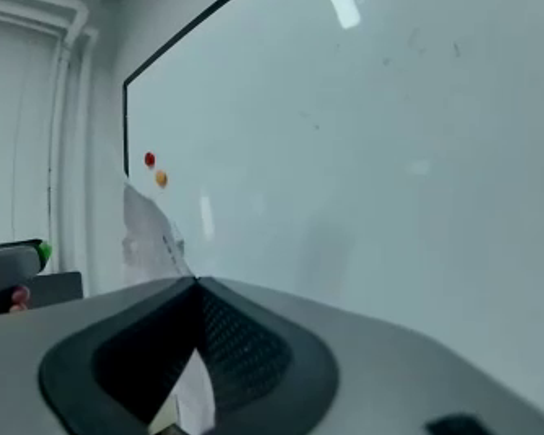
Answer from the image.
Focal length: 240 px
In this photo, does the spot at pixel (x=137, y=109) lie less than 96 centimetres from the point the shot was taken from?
Yes.

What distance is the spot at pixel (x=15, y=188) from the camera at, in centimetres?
96.8 centimetres.

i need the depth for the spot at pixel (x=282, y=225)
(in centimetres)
32.6 centimetres.

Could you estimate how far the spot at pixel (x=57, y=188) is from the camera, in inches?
47.0 inches.

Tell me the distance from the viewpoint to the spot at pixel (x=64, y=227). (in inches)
49.3 inches.

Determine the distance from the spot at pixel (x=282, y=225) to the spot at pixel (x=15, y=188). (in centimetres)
167.7 centimetres.

